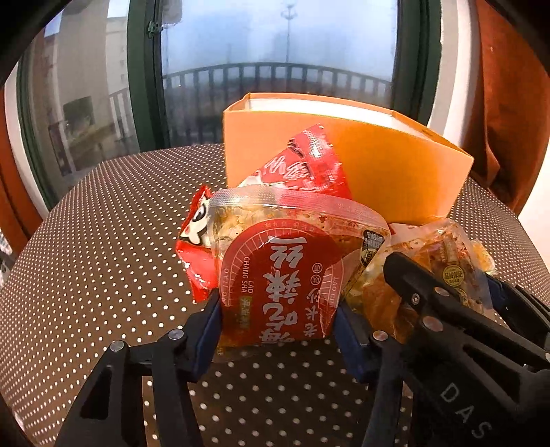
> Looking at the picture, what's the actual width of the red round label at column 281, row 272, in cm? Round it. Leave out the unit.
6
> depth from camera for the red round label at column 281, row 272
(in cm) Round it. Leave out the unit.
10
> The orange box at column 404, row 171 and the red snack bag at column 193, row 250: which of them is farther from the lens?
orange box
